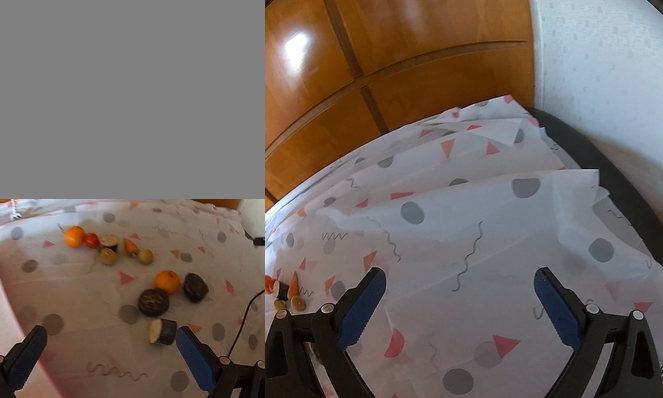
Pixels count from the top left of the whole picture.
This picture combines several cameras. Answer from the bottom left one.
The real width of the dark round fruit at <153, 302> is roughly 4.5 centimeters.
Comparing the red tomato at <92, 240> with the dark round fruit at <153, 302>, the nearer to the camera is the dark round fruit.
